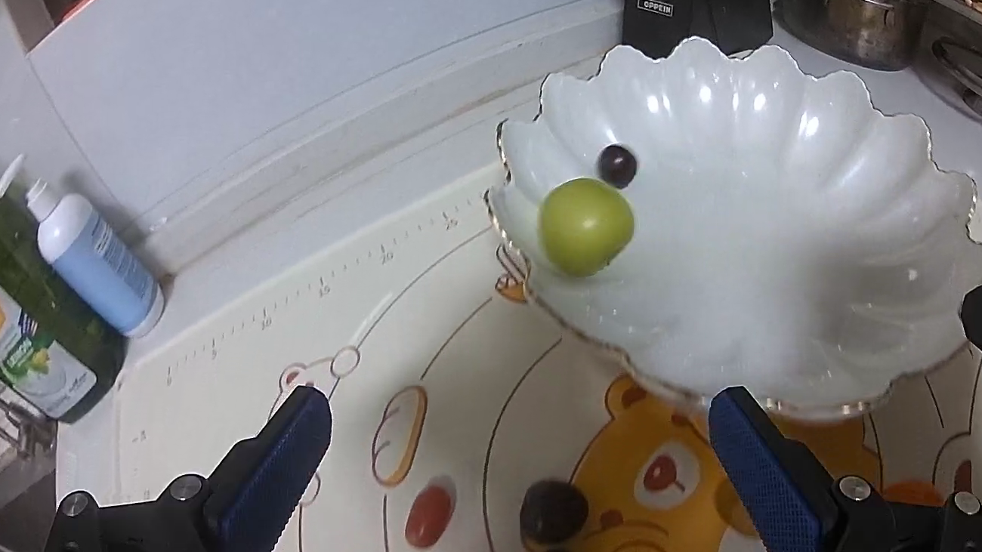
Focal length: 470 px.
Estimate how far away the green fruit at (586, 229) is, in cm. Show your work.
Actual size ≈ 4.8 cm
Edge pixels: (549, 192), (614, 258)
Apparent size = √((614 − 549)² + (258 − 192)²) = 93 px
Depth = focal length × actual size / apparent size = 470 × 4.8 / 93 = 24.3 cm
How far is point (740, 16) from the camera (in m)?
0.375
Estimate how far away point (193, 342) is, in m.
0.285
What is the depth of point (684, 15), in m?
0.348
